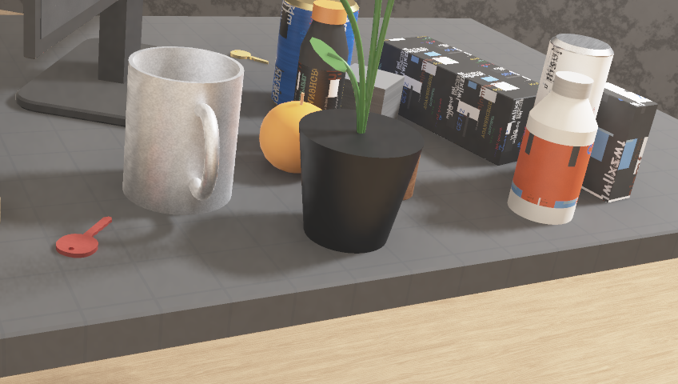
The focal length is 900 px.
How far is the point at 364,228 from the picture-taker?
0.629m

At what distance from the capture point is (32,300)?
20.96 inches

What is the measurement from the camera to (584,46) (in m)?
0.736

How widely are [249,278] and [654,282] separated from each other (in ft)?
6.314

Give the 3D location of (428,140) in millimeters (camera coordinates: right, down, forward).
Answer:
(87, -50, 868)

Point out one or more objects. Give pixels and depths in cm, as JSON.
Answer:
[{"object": "box", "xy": [461, 96], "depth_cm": 85.2}, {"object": "mug", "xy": [181, 128], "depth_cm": 62.7}, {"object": "key", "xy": [81, 242], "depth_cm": 59.5}]

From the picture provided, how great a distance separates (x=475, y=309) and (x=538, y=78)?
1.022 metres

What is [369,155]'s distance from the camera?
0.597m

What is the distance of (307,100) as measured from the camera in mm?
781

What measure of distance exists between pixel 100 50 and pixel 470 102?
0.353 meters

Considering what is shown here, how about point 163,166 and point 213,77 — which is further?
point 213,77

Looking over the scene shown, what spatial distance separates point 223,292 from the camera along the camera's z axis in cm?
57.0

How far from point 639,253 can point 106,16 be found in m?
0.520

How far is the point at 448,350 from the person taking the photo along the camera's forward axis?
6.199ft

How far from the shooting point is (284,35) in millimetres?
858

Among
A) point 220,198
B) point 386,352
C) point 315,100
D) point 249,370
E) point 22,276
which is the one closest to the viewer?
point 22,276

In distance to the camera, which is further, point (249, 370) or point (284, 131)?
point (249, 370)

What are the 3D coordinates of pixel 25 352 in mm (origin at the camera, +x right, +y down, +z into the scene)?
(-178, 91, 509)
